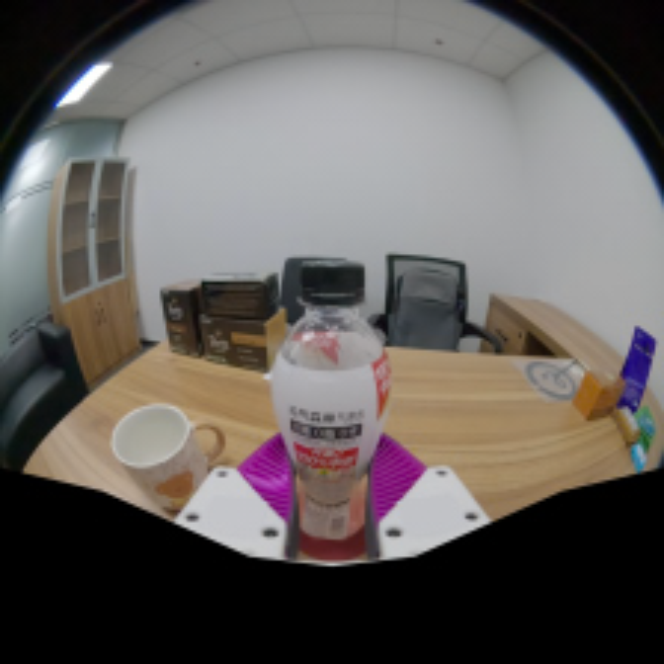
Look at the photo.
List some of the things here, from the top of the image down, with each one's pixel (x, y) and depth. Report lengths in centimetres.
black office chair: [291, 291], 140.9 cm
brown cardboard box: [223, 294], 42.5 cm
black office chair: [425, 297], 109.7 cm
brown cardboard box: [182, 303], 45.1 cm
wooden cabinet: [520, 336], 87.5 cm
brown cardboard box: [253, 345], 44.3 cm
white mug: [155, 446], 21.4 cm

